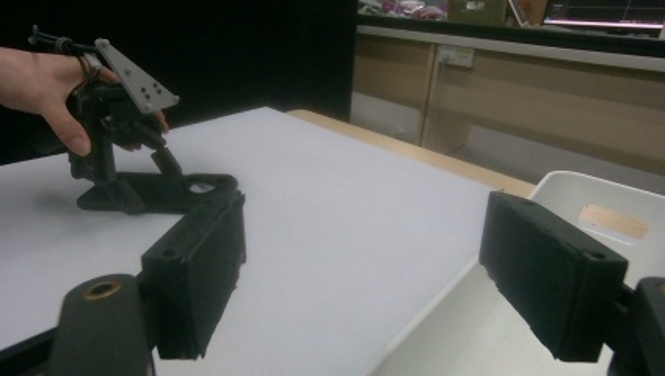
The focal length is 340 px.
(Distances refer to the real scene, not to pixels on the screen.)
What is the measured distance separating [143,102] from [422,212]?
0.311 m

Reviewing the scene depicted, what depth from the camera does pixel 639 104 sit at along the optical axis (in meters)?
1.261

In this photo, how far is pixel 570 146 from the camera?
1.466 metres

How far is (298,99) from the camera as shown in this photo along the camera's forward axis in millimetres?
1759

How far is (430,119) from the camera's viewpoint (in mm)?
1858

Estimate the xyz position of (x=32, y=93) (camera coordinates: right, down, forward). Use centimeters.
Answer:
(-27.0, -8.6, 30.4)

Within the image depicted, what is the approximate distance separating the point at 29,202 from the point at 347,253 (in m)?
0.363

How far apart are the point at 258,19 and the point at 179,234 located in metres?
1.615

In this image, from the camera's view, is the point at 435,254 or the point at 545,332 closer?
the point at 545,332

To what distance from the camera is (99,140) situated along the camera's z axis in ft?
1.108

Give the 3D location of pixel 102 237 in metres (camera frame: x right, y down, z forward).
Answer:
(-0.225, 0.048, 0.331)

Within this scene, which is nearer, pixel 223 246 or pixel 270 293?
pixel 223 246

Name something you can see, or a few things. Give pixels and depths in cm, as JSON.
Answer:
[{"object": "case", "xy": [168, 191], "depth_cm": 39.5}, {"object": "bare tabletop", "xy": [330, 218], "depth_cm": 37.2}]

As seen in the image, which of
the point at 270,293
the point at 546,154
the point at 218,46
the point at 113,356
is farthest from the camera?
the point at 546,154

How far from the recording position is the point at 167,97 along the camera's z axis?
14.17 inches

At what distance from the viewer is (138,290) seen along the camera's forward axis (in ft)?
0.199

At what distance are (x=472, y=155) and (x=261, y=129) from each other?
1.814 m

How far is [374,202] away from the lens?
40.2 cm
